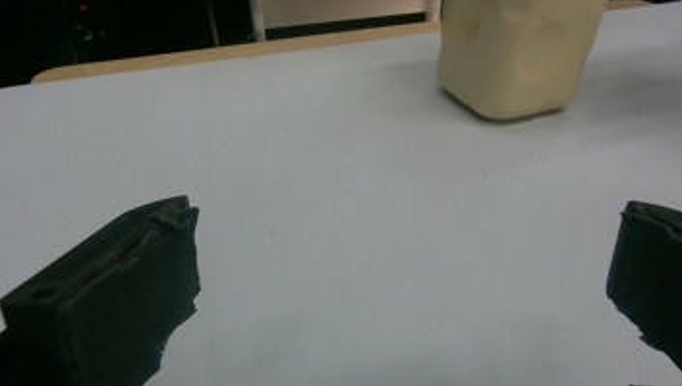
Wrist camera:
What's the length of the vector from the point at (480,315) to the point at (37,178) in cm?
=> Somewhere around 25.9 cm.
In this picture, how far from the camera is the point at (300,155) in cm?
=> 26.5 cm, roughly.
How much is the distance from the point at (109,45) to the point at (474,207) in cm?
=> Estimated: 174.1 cm.
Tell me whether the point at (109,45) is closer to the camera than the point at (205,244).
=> no
